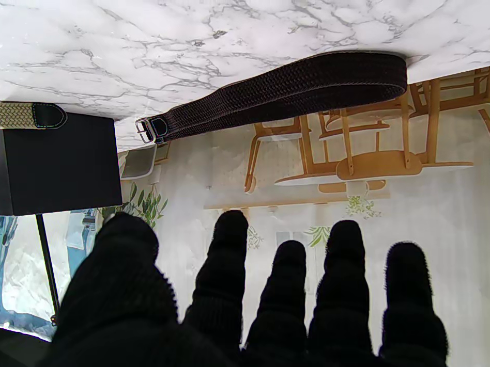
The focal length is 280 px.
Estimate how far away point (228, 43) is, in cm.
25.8
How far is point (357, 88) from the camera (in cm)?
35.3
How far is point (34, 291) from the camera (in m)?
1.633
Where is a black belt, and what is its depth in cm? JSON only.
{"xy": [333, 80], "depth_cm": 29.3}
